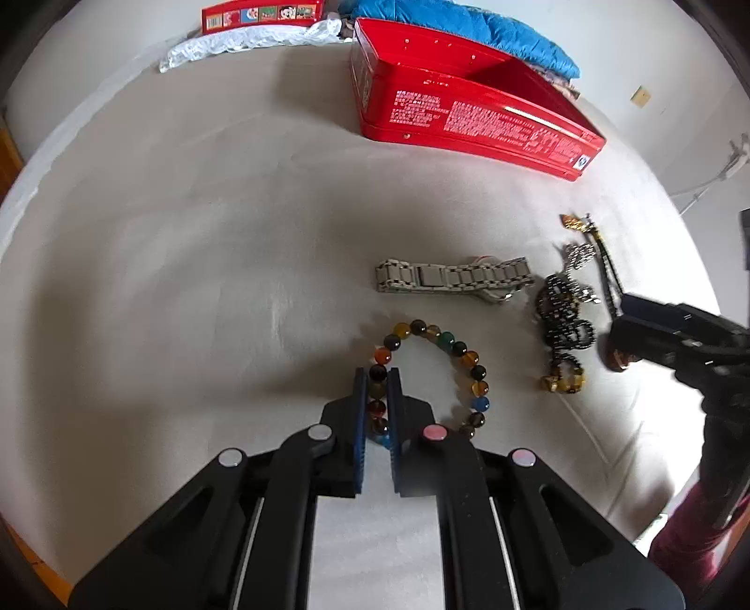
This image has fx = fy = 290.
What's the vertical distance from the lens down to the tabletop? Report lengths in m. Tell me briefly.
It's 0.129 metres up.
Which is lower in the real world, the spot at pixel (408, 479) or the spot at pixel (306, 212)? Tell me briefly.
It's the spot at pixel (306, 212).
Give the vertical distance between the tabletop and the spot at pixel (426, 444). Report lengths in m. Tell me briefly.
Its height is 0.048 metres.
